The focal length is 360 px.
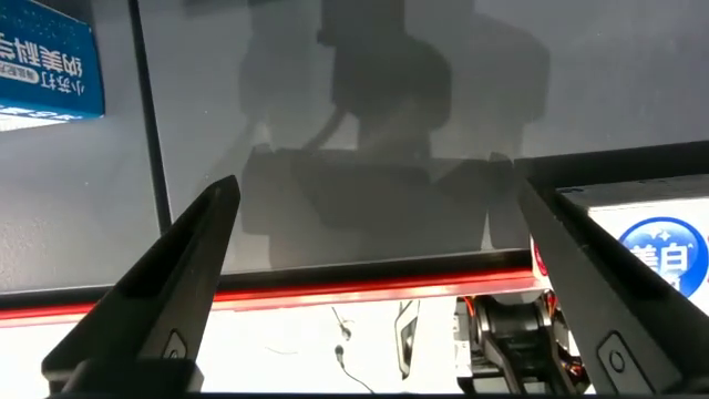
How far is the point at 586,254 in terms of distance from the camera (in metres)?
0.088

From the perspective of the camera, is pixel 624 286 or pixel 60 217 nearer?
pixel 624 286

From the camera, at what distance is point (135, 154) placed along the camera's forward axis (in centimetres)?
16.9

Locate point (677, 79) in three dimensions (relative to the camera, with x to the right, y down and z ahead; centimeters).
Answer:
(12.7, -4.9, 14.3)

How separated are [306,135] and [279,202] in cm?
3.2

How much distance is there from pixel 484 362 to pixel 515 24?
0.822m

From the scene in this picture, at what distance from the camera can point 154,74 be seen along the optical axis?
0.544 ft

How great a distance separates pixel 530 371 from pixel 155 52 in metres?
0.845

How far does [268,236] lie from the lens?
0.541ft

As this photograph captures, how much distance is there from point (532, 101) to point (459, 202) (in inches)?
2.00

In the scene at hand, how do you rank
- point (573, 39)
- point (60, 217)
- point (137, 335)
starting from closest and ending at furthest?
1. point (137, 335)
2. point (573, 39)
3. point (60, 217)

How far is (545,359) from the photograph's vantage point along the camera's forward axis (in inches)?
29.38

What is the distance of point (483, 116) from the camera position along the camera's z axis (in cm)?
15.3

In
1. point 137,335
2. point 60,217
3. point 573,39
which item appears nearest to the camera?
point 137,335

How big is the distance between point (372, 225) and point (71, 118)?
13.9 centimetres

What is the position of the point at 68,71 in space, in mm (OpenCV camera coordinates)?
(-118, -55, 149)

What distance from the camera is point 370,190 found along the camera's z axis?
0.526ft

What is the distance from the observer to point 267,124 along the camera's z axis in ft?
0.534

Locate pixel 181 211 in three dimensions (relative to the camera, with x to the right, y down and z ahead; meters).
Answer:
(-0.081, 0.003, 0.169)

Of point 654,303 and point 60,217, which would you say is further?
point 60,217

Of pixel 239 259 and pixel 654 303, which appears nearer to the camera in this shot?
pixel 654 303

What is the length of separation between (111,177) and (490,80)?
6.94 inches

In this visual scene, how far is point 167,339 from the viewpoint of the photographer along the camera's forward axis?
78 mm
